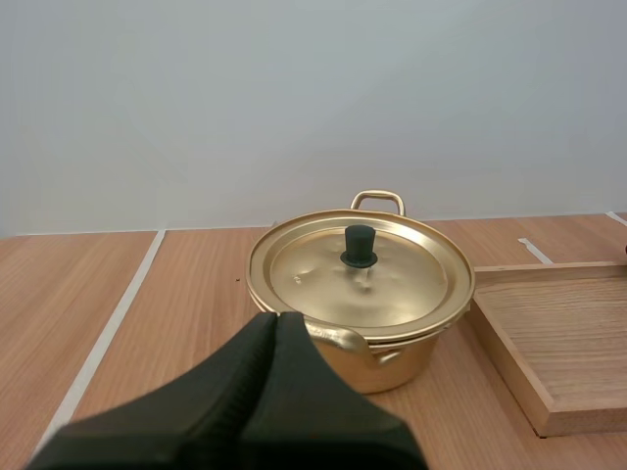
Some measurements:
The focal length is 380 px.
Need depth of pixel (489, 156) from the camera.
475 millimetres
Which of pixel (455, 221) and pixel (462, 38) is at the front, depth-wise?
Pixel (462, 38)
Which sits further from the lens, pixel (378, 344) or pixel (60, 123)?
Pixel (60, 123)
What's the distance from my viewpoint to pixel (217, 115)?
421 millimetres
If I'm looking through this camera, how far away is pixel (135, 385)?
278 millimetres
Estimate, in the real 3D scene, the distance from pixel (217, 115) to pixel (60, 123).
170 millimetres
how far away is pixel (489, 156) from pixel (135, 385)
451 millimetres
